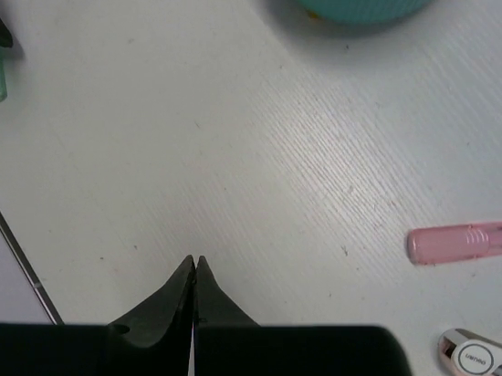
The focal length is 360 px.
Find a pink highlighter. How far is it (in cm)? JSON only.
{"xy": [435, 245], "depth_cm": 25.7}
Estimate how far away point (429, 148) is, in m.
0.269
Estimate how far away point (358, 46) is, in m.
0.282
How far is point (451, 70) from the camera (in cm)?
26.7
